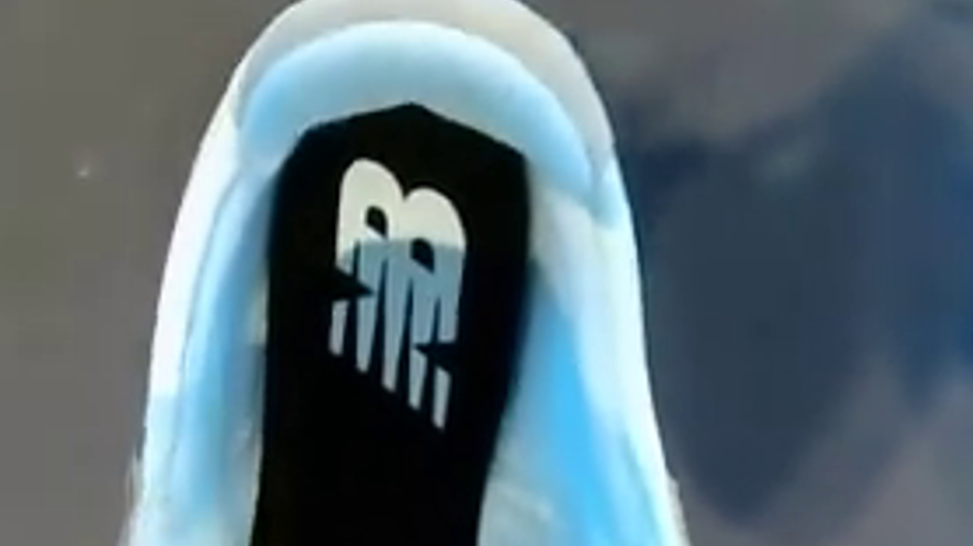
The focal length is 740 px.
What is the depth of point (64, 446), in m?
0.21
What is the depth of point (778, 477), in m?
0.23
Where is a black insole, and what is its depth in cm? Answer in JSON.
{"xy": [404, 211], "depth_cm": 15.9}
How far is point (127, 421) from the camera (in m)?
0.21
